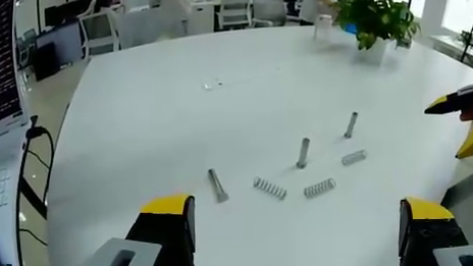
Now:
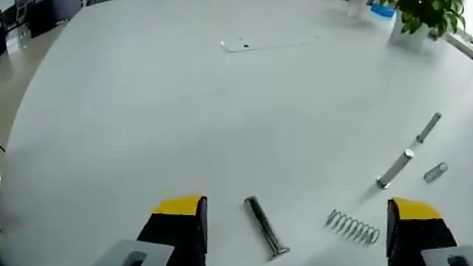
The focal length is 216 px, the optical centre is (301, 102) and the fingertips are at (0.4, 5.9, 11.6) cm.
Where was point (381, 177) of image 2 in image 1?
[298, 161]
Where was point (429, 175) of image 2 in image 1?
[347, 159]
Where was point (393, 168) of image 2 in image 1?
[303, 151]
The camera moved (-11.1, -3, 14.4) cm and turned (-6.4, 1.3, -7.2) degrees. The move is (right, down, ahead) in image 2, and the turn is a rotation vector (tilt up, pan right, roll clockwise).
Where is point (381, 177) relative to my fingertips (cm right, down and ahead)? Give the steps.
Match in image 1: (298, 161)
Lens distortion: too large to triangulate
Depth ≈ 22.5 cm
Right of the camera ≈ 9.2 cm
Down from the camera ≈ 8.7 cm
Offset = (right, down, depth) - fingertips = (9.2, 8.7, 22.5) - (0.4, 5.9, 11.6) = (8.8, 2.8, 10.9) cm
Between the fingers? no
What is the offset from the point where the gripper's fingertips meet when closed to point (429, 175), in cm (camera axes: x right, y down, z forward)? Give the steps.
Match in image 1: (347, 159)
Lens distortion: too large to triangulate
Depth ≈ 24.7 cm
Right of the camera ≈ 17.6 cm
Down from the camera ≈ 10.1 cm
Offset = (right, down, depth) - fingertips = (17.6, 10.1, 24.7) - (0.4, 5.9, 11.6) = (17.2, 4.2, 13.1) cm
Between the fingers? no
